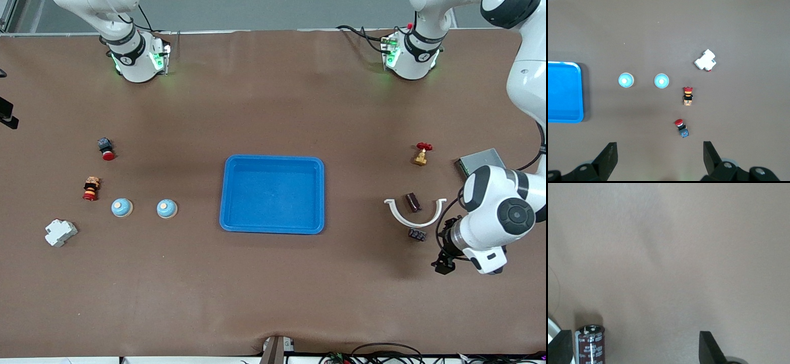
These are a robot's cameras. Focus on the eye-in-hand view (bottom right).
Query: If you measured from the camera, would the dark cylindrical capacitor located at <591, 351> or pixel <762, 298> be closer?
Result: the dark cylindrical capacitor located at <591, 351>
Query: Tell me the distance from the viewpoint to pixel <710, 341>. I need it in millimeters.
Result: roughly 138 mm
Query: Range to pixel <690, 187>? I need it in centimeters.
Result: roughly 22.5 cm
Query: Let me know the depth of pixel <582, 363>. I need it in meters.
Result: roughly 0.215 m
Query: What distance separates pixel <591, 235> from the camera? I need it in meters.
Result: roughly 0.220 m
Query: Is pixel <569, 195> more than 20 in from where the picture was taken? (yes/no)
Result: no
